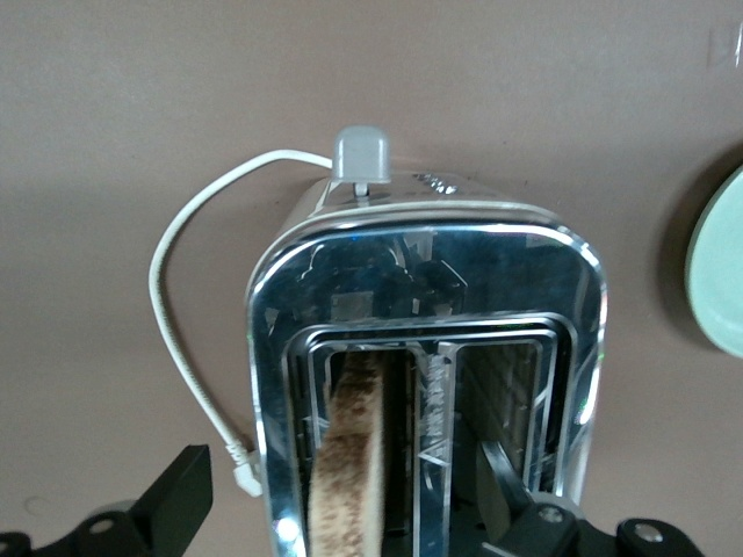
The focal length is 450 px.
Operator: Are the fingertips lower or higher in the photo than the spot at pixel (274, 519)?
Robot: Higher
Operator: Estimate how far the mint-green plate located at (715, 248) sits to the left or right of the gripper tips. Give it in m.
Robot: Right 0.288 meters
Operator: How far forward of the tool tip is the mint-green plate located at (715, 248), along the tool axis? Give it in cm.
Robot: Roughly 20.8 centimeters
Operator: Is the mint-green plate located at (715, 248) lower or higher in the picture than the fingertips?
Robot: Higher
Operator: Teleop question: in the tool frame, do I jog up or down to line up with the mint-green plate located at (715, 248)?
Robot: Up
